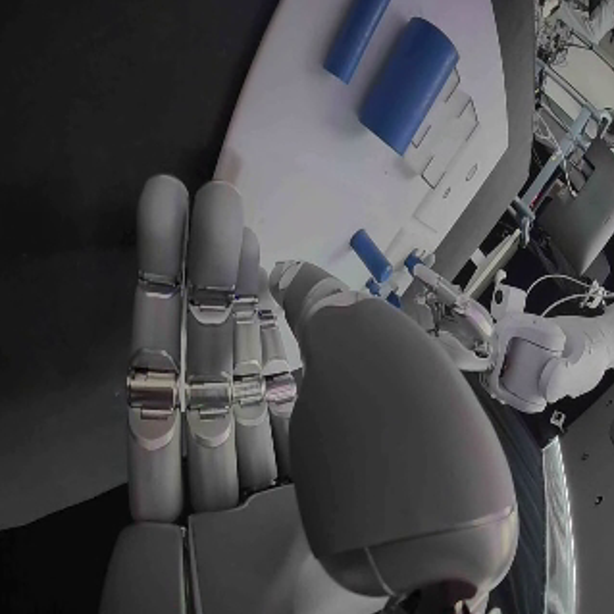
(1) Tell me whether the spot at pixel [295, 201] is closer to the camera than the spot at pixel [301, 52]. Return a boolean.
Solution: False
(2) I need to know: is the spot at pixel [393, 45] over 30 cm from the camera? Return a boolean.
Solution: False
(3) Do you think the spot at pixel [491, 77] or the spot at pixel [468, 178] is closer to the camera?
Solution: The spot at pixel [491, 77]
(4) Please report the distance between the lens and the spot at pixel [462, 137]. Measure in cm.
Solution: About 19.5 cm
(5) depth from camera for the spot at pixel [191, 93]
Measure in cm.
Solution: About 10.2 cm
